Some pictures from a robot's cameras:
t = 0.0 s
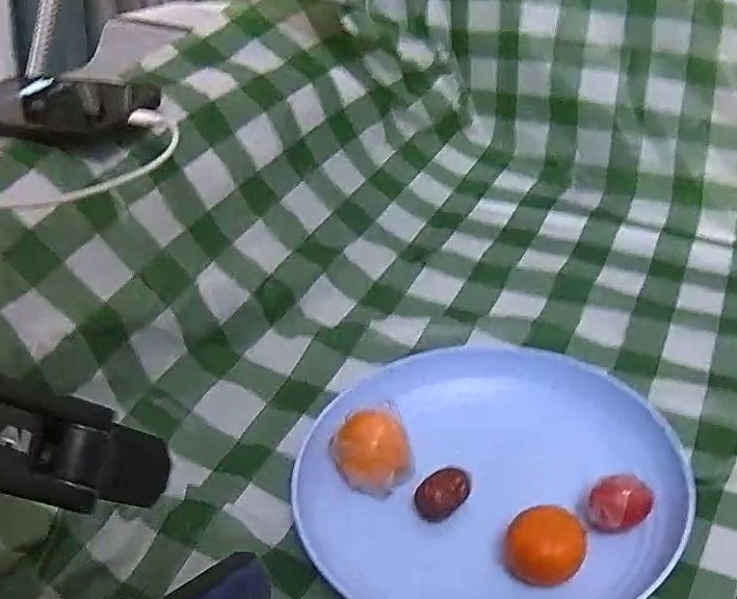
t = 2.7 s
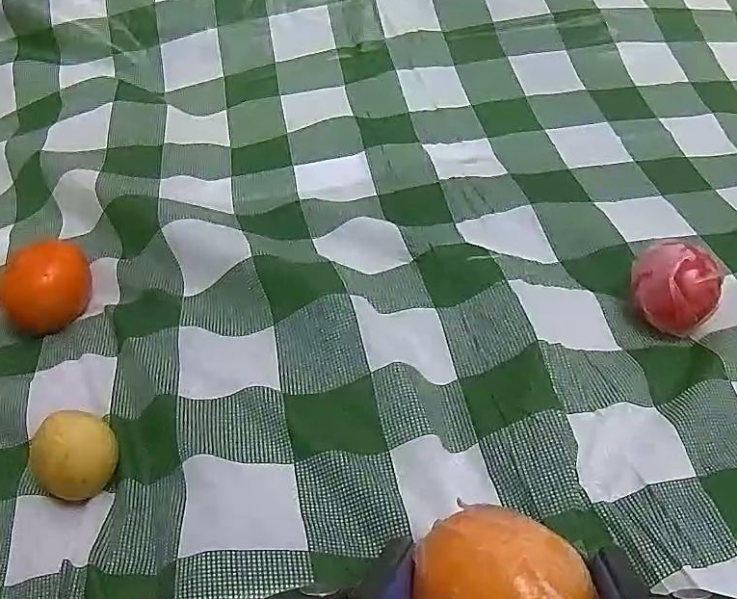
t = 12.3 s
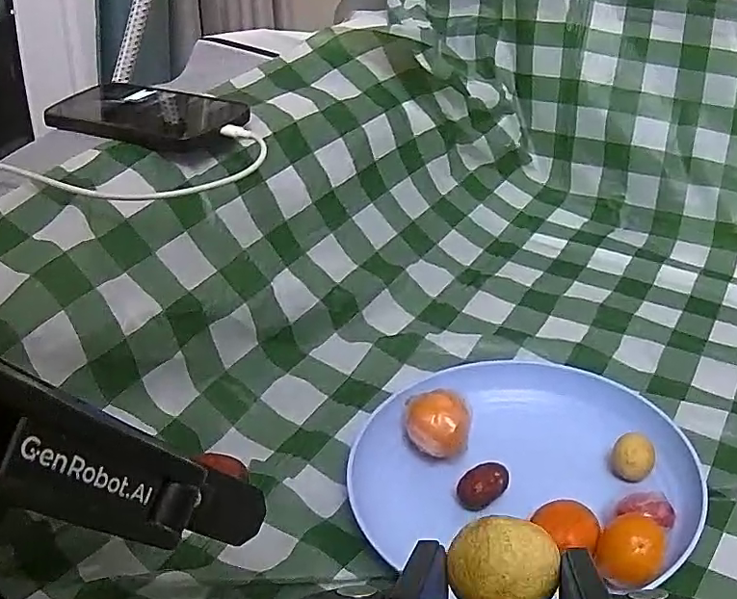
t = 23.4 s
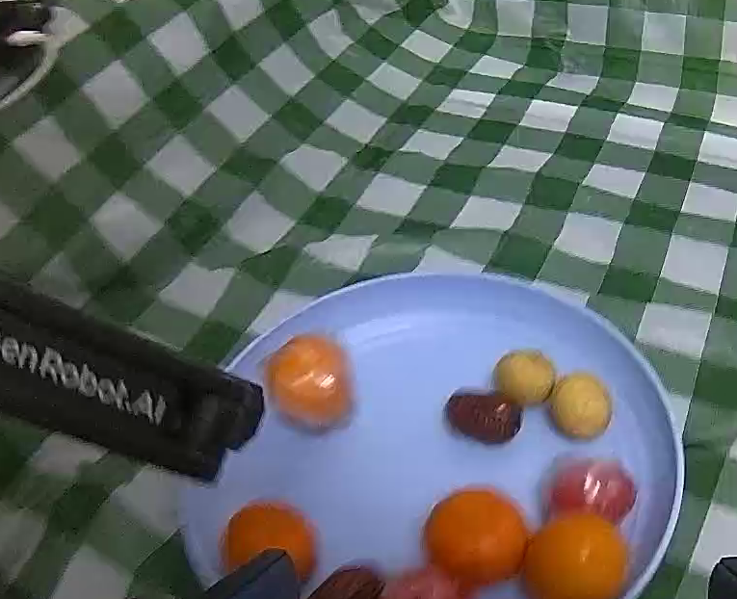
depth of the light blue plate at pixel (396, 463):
11.4 inches.
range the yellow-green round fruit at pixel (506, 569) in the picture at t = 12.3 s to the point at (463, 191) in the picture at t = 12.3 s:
22.1 inches.
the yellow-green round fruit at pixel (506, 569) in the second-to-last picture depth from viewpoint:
5.0 inches.
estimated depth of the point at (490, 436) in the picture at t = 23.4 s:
11.1 inches.
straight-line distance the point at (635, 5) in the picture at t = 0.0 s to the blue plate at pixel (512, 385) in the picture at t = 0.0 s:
15.6 inches.
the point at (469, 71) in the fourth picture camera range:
20.9 inches.
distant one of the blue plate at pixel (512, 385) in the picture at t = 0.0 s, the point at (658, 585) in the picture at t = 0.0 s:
The blue plate at pixel (512, 385) in the picture at t = 0.0 s.
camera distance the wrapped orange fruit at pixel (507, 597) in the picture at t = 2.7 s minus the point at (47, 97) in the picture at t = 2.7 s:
-9.3 inches.
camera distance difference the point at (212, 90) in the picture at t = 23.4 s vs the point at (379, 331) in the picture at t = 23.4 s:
3.8 inches.
